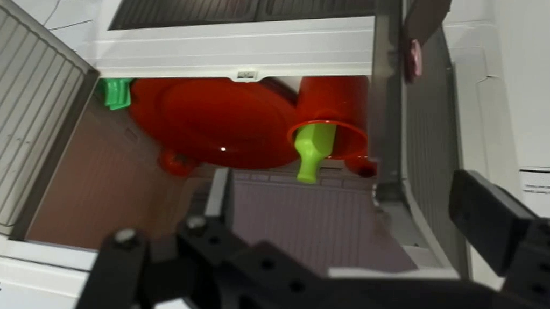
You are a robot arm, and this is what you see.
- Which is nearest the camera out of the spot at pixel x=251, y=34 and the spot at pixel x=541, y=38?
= spot at pixel x=251, y=34
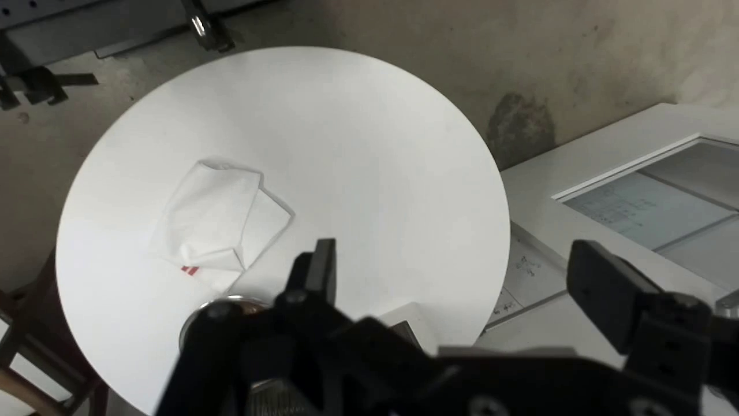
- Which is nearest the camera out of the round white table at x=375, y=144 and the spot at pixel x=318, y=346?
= spot at pixel x=318, y=346
